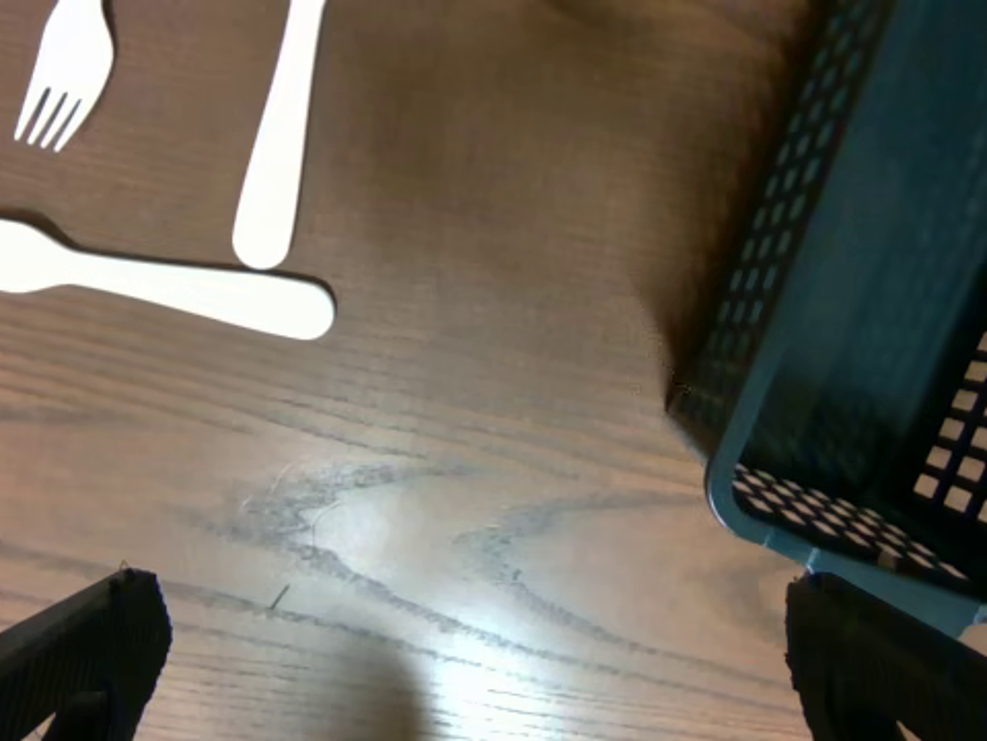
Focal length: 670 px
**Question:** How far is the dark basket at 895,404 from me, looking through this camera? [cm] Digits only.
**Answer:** 28.3

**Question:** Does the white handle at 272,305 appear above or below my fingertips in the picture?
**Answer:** above

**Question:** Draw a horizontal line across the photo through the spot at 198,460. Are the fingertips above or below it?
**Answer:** below

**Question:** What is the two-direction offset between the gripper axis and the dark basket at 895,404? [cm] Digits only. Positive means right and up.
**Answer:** (18.4, -6.5)

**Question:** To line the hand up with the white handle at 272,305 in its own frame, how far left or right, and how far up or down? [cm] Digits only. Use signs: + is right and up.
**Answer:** (-7.7, -2.1)

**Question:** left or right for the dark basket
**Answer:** right

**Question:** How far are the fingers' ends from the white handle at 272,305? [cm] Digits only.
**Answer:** 19.7

